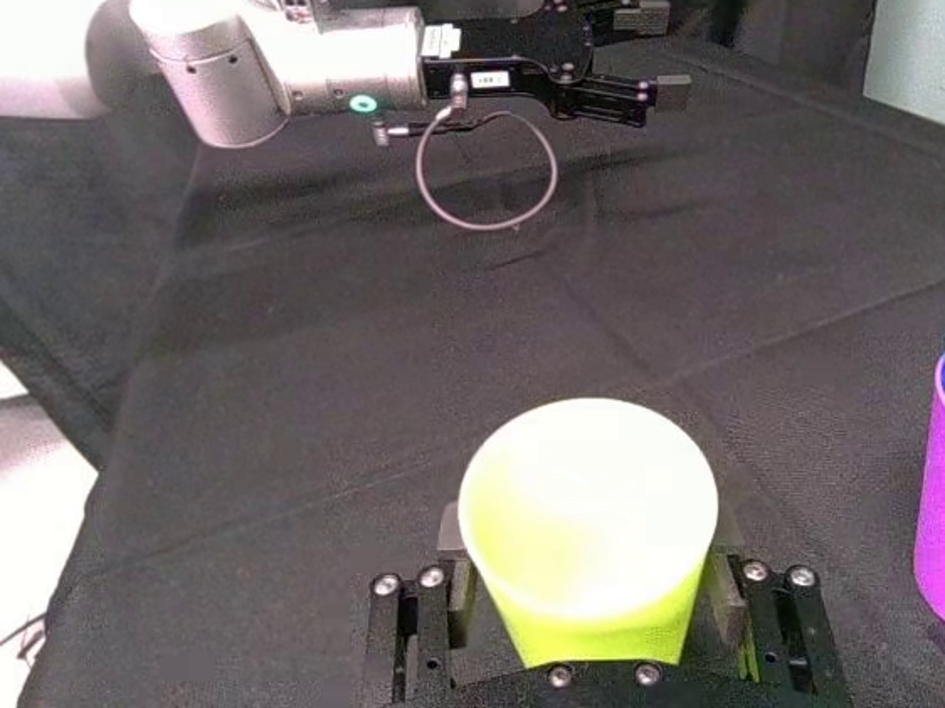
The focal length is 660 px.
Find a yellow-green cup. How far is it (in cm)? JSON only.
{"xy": [589, 498], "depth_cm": 17.9}
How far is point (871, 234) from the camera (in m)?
0.399
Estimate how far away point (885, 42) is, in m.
0.889
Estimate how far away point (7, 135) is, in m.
0.775
